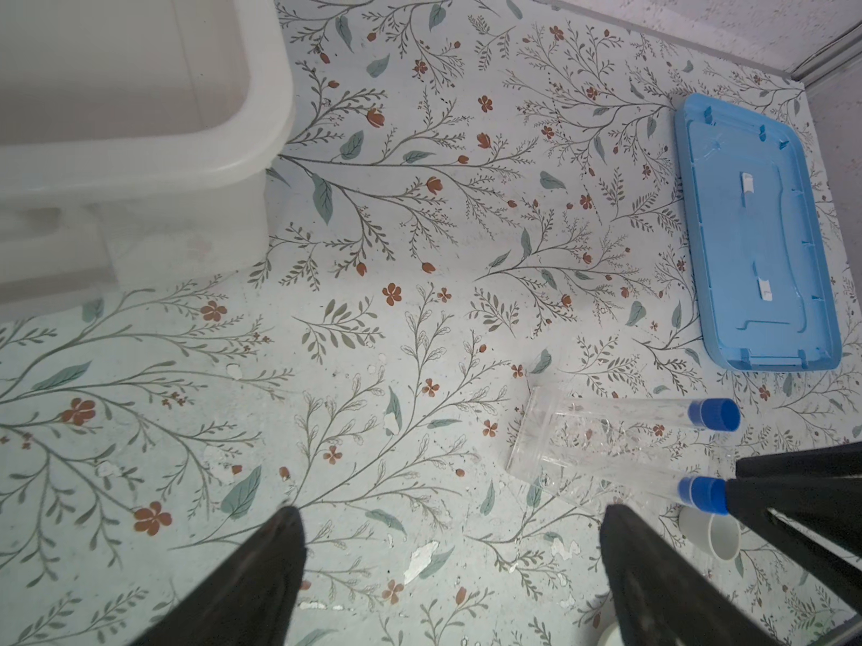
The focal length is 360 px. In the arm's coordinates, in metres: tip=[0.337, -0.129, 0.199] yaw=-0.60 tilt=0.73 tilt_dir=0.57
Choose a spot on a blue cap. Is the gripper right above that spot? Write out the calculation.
Blue cap: pixel (713, 413)
Going straight down, the gripper lands at: (370, 443)
Error right in the picture ≈ 0.153 m
Error up in the picture ≈ 0.022 m
Picture right, in the arm's axes = (cos(yaw), sin(yaw)) = (cos(-0.60), sin(-0.60)) = (0.825, -0.565)
Picture up, in the arm's axes = (-sin(yaw), cos(yaw)) = (0.565, 0.825)
Move = error right × picture right + error up × picture up = 0.153 × (0.825, -0.565) + 0.022 × (0.565, 0.825) = (0.139, -0.068) m
Target = tip + move = (0.337, -0.129) + (0.139, -0.068) = (0.476, -0.197) m
Length of the move = √(0.139² + (-0.068)²) = 0.155 m
Lined up (within 0.02 m)? 0.155 ≥ 0.02, so no
